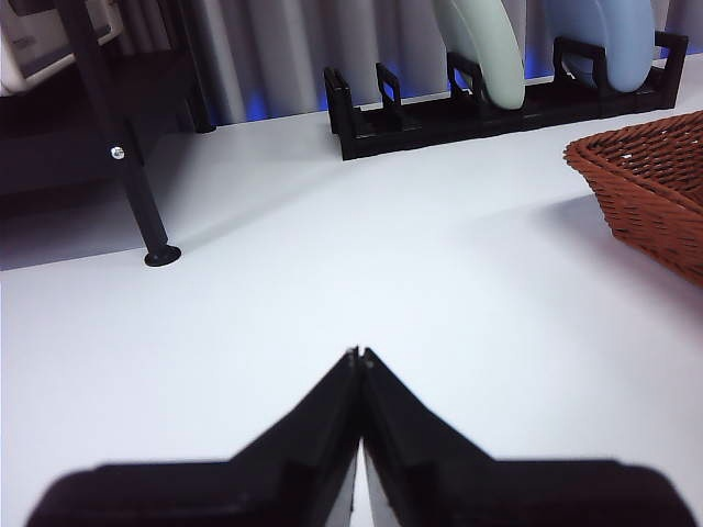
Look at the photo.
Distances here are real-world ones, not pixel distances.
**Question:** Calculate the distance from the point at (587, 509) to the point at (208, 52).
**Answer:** Looks like 742 millimetres.

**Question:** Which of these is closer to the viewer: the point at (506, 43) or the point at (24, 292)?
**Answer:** The closer one is the point at (24, 292).

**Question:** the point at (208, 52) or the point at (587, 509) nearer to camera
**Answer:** The point at (587, 509) sits closer.

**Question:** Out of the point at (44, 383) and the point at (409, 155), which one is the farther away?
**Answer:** I'd go with the point at (409, 155).

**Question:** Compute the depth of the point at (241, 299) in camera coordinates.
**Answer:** Approximately 356 millimetres.

